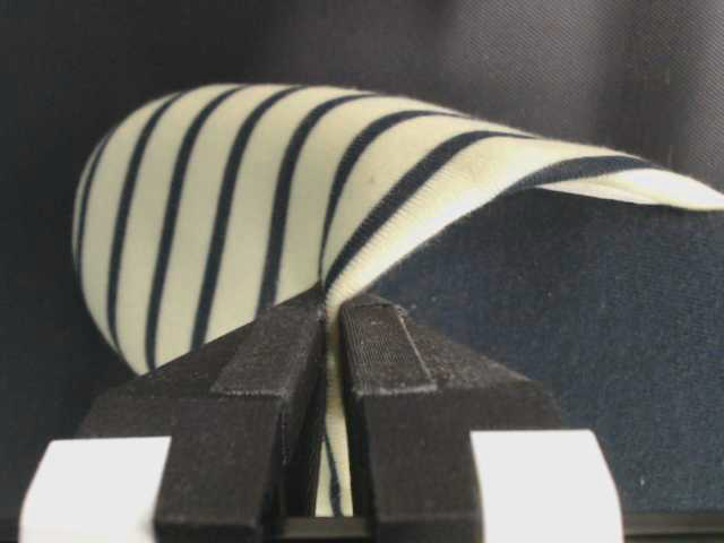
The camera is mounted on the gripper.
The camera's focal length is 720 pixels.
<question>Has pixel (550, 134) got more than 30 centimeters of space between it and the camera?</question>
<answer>No</answer>
